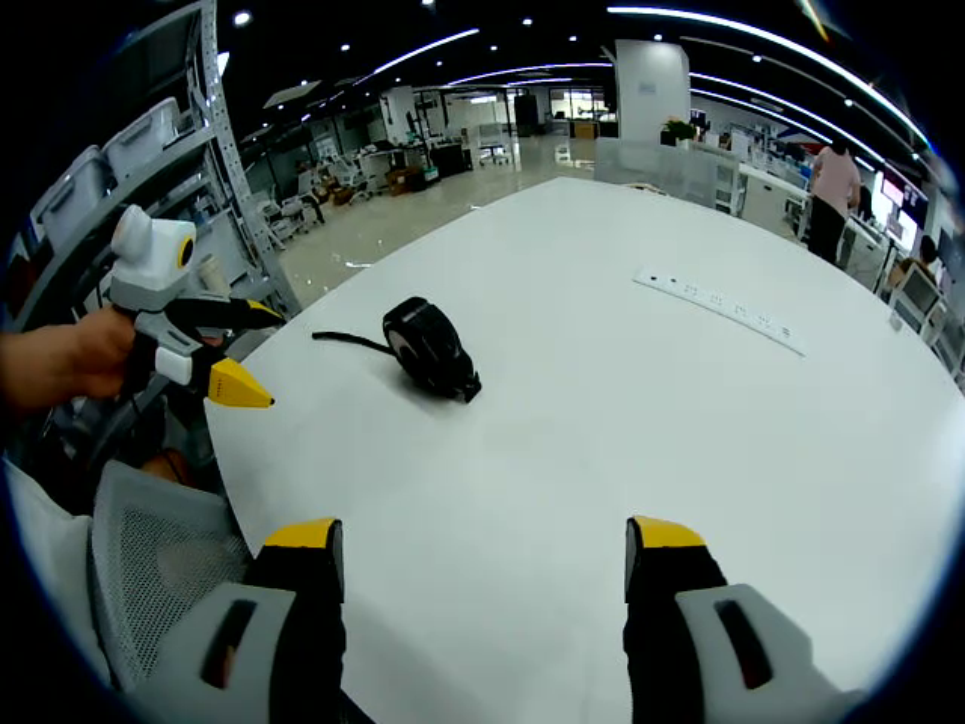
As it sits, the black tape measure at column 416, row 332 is 8.2 centimeters tall.
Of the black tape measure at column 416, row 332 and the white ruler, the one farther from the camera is the white ruler.
